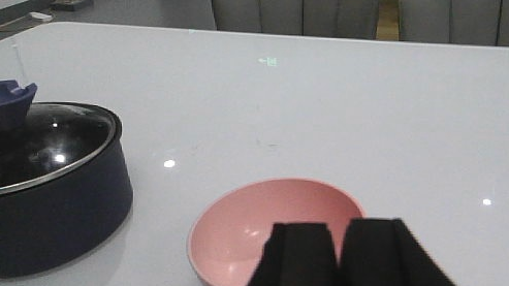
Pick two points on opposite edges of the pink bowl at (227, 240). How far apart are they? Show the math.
Actual span ≈ 13.0 cm
Edge pixels: (193, 266), (346, 193)
Span in the image = √((346 - 193)² + (266 - 193)²) = 170 px
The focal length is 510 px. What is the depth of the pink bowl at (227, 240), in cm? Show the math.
Distance from the camera = focal length × actual span / span in the image = 510 × 13.0 / 170 = 39.0 cm
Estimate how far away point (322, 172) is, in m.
0.553
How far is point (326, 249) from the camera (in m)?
0.100
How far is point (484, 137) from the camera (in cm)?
61.0
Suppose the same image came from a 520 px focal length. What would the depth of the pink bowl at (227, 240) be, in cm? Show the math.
Distance from the camera = focal length × actual span / span in the image = 520 × 13.0 / 170 = 39.8 cm
